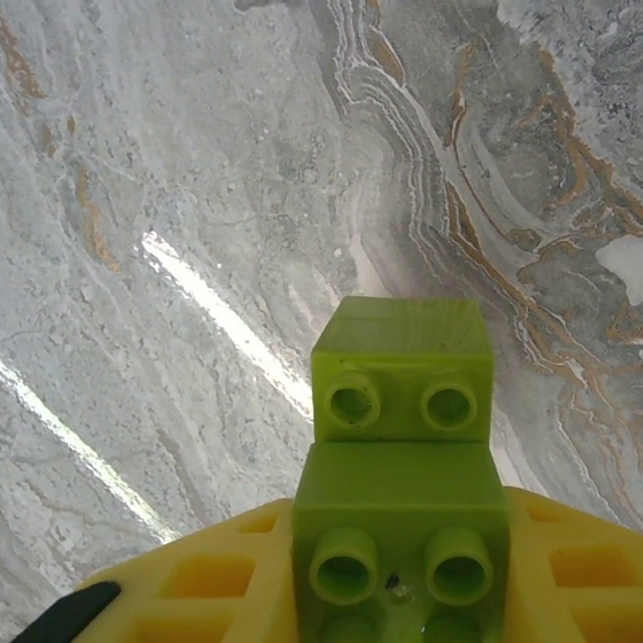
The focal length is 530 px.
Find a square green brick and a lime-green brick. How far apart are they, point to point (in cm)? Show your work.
Square green brick: at (399, 525), depth ≈ 7.6 cm
Lime-green brick: at (403, 367), depth ≈ 8.9 cm
Offset in the image plane ≈ 2.2 cm
Depth offset = 8.9 − 7.6 = 1.3 cm
Distance = √(offset in the image plane² + depth offset²) = √(2.2² + 1.3²) = 2.6 cm
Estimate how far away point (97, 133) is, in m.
0.156
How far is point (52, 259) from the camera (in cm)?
16.9
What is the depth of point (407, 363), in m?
0.090
